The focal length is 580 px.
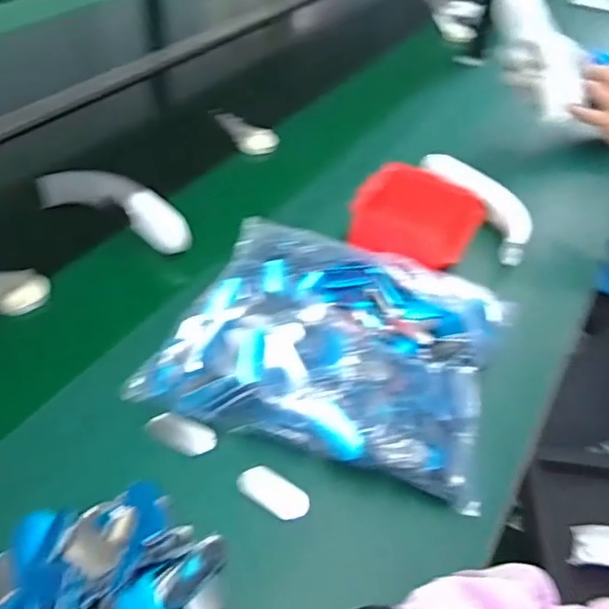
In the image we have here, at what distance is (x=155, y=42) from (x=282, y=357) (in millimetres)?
1306

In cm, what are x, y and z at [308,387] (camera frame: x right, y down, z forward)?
(0.3, 7.3, 51.0)

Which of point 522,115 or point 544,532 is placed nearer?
point 544,532

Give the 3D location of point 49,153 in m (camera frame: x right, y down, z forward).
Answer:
(-0.771, -0.455, 1.755)

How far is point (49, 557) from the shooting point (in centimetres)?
41.4

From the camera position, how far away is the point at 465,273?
72.8 cm

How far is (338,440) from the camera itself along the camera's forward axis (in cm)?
49.2

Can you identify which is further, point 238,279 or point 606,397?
point 606,397

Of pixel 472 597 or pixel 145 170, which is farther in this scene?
pixel 145 170

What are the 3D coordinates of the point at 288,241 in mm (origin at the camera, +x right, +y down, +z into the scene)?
(-18, -71, 653)

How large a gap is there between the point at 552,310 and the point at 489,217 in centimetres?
16.2

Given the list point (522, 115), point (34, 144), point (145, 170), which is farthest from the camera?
point (145, 170)

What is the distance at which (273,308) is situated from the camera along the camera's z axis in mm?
573

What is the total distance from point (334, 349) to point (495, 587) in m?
0.26

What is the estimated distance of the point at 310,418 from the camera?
49.9 centimetres

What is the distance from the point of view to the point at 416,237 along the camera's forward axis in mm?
682

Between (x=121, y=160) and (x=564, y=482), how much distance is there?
1648mm

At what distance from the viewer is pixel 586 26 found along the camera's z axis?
1507 mm

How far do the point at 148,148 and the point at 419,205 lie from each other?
55.18 inches

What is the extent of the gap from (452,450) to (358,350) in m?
0.12

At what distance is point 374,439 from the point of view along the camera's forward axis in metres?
0.49

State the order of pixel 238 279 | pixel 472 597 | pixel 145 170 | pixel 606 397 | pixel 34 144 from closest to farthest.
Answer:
pixel 472 597, pixel 238 279, pixel 606 397, pixel 34 144, pixel 145 170

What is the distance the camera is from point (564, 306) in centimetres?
65.3
